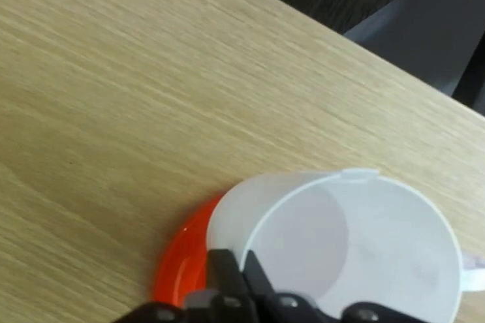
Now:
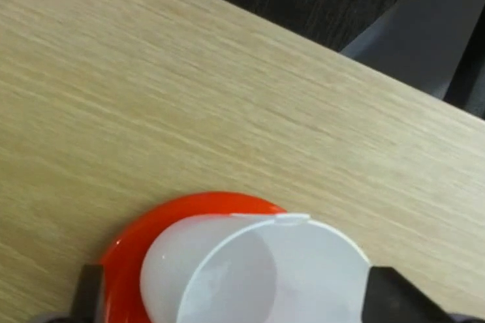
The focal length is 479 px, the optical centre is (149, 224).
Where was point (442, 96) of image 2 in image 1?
[450, 93]
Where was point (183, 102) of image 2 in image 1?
[249, 99]
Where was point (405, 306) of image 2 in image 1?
on the gripper
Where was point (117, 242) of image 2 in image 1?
[189, 224]
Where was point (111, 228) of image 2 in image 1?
[179, 209]
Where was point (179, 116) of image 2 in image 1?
[245, 111]
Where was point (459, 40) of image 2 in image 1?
[468, 40]
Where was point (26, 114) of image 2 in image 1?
[108, 102]
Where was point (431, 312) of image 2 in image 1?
on the gripper
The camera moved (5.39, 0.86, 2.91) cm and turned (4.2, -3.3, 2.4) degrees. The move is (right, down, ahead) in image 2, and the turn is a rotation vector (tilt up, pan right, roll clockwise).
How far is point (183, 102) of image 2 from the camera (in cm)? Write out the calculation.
In image 1: (249, 99)
Lens distortion: small
With the camera's turn undone = (249, 99) rotated by (-4.2, 3.3, -2.4) degrees = (272, 130)
Shift in x = 272 - 183 = 89 px
Pixels from centre = 272 - 149 = 123 px
Depth = (focal length × move right - pixels from centre × move ahead) / shift = (479 × 5.39 - 123 × 2.91) / 89 = (2581.81 - 357.93) / 89 = 2223.88 / 89 = 25.0 cm
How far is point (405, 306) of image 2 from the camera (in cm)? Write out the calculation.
In image 1: it moves with the camera, so can't triangulate
Depth by eye ≈ 13.6 cm
